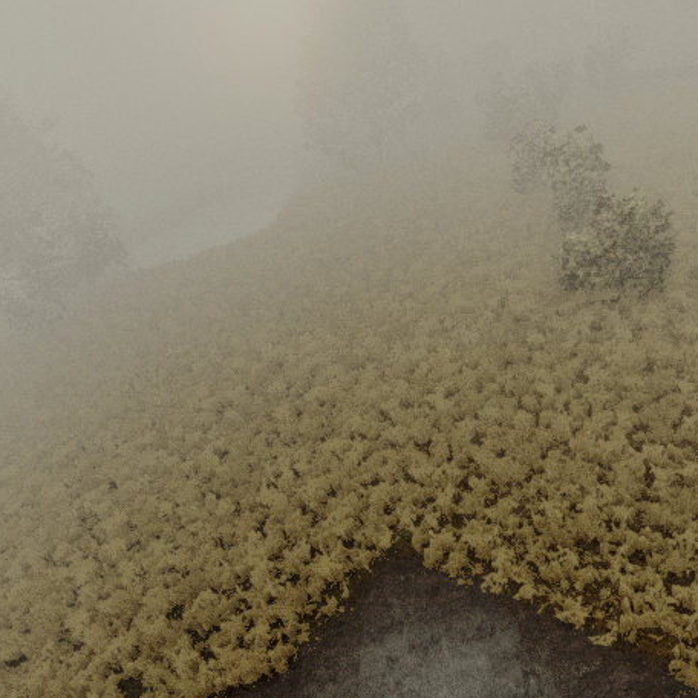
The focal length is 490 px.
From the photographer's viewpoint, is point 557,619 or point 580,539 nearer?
point 557,619

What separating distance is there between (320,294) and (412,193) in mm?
14178

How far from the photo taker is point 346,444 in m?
13.6

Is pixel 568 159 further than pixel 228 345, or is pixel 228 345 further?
pixel 228 345

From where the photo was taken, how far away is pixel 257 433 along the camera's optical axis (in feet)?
52.7

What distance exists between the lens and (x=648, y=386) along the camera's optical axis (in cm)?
1133

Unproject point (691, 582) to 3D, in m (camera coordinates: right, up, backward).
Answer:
(5.63, -3.84, -7.67)

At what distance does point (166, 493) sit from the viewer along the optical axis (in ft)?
48.4

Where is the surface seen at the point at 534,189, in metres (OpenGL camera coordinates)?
(10.11, 8.59, -26.81)

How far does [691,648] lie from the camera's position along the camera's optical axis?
6.83 meters

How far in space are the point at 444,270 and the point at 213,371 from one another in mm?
10663

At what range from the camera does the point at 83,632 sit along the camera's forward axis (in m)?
11.1

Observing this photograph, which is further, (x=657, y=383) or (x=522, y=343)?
(x=522, y=343)

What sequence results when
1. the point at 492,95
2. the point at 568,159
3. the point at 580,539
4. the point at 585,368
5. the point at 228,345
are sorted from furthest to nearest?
the point at 492,95, the point at 228,345, the point at 568,159, the point at 585,368, the point at 580,539

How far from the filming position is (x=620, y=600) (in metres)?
7.78

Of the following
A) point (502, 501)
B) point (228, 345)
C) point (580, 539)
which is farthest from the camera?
point (228, 345)

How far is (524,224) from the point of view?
21940 millimetres

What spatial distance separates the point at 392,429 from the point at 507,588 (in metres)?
5.10

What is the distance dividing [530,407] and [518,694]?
6.74 metres
